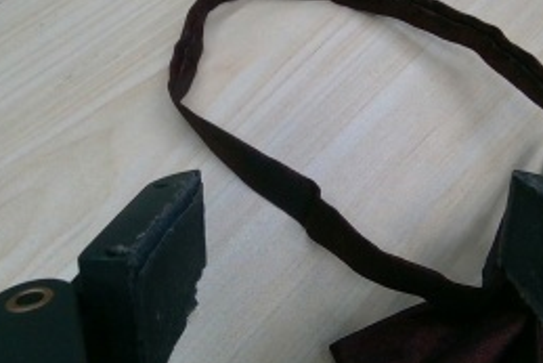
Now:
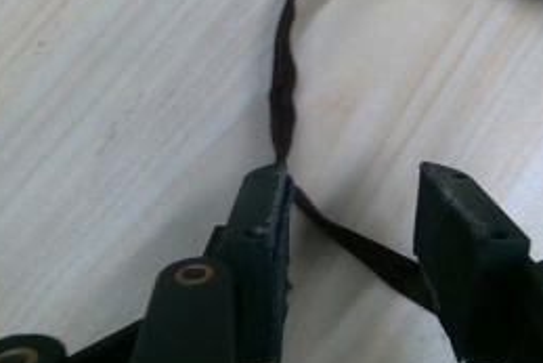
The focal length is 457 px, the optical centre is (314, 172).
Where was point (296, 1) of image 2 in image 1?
[211, 12]
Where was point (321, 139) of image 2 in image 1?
[212, 87]
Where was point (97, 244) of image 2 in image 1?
[36, 140]
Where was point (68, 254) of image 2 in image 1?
[13, 145]
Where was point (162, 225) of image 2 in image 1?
[85, 131]
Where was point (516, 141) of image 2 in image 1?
[353, 98]
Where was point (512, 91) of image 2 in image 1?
[354, 68]
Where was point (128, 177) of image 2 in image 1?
[72, 101]
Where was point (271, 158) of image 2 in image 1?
[174, 96]
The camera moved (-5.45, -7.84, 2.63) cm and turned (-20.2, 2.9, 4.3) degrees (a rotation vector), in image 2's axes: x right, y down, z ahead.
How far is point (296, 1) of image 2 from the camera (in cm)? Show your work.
In image 1: (211, 12)
Lens distortion: small
Corrected for the turn = (211, 12) rotated by (20.2, -2.9, -4.3) degrees = (139, -197)
Shift in y = -197 - 1 = -198 px
Pixels from centre = -197 - 172 = -369 px
Depth = (focal length · move down - pixels from centre · move ahead) / shift = (457 · (-7.84) - (-369) · 2.63) / (-198) = (-3582.88 - (-970.47)) / (-198) = -2612.41 / (-198) = 13.2 cm
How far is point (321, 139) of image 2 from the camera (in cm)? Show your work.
In image 1: (212, 87)
Lens distortion: small
Corrected for the turn = (212, 87) rotated by (20.2, -2.9, -4.3) degrees = (157, -92)
Shift in y = -92 - 139 = -231 px
Pixels from centre = -92 - 172 = -264 px
Depth = (focal length · move down - pixels from centre · move ahead) / shift = (457 · (-7.84) - (-264) · 2.63) / (-231) = (-3582.88 - (-694.32)) / (-231) = -2888.56 / (-231) = 12.5 cm
